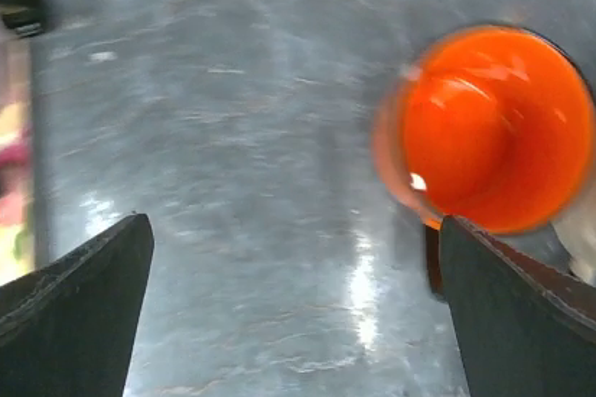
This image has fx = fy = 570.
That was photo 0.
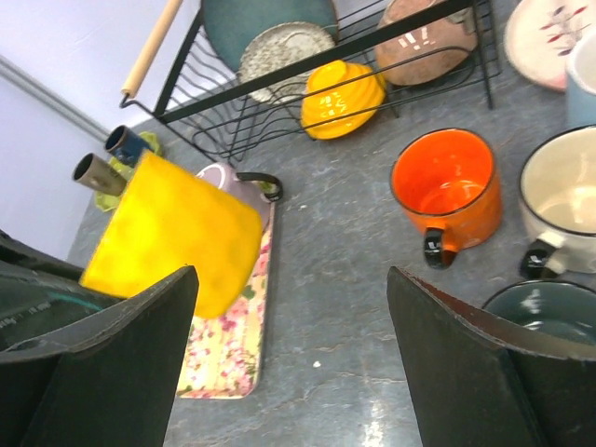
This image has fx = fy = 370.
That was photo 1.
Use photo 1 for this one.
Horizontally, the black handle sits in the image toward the right.
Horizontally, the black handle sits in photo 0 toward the left.
